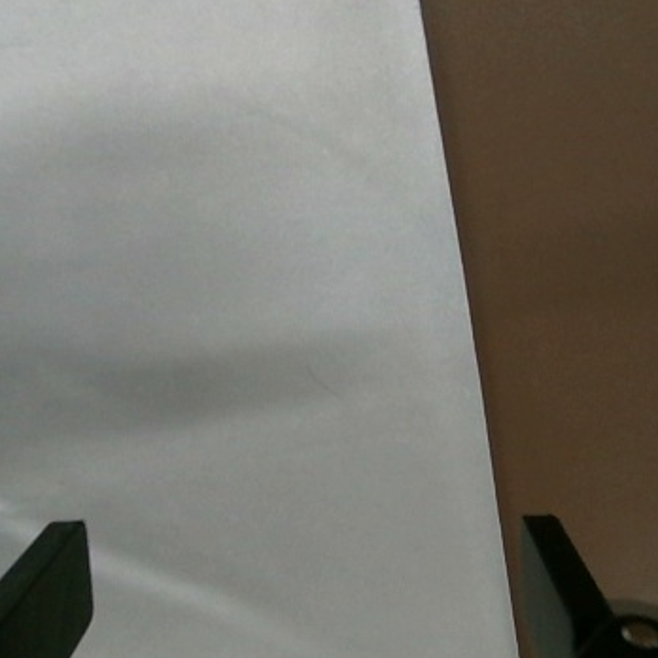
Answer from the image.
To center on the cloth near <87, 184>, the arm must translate left.
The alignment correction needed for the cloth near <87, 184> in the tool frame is 9 centimetres left and 8 centimetres up.
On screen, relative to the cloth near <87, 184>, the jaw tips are lower.
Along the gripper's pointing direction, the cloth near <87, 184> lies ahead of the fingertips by 13 centimetres.
